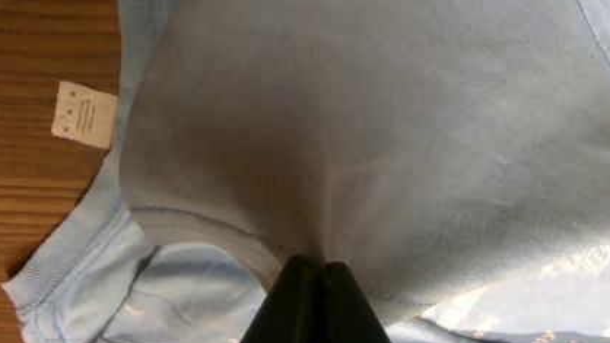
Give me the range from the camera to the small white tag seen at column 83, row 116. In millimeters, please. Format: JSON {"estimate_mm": 197}
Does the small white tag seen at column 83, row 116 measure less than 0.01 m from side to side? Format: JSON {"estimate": false}
